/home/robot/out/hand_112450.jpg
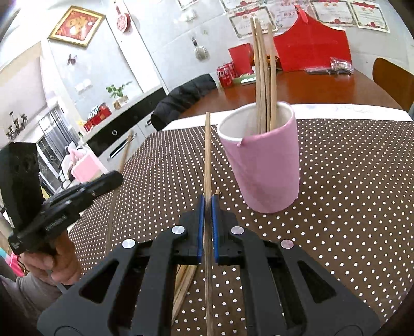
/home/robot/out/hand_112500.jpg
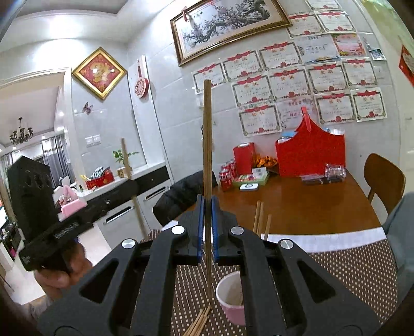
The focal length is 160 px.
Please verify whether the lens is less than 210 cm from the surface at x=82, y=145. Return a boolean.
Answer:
True
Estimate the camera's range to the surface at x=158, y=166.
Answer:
150.0 cm.
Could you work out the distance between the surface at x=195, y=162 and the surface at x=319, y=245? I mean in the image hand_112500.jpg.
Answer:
118.7 cm.
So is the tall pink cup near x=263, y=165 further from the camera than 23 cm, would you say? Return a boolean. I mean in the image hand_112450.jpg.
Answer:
False
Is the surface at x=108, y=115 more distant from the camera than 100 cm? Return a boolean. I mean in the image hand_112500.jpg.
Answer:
True
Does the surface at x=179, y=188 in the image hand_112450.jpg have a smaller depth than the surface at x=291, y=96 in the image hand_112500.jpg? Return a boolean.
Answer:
True
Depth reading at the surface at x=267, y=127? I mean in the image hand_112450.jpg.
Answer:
16.5 cm.
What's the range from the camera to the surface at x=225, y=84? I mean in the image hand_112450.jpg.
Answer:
75.9 cm.
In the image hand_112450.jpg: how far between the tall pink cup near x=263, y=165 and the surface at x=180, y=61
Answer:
132.0 cm.
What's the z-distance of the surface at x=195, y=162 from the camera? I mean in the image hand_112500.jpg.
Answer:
140.0 cm.
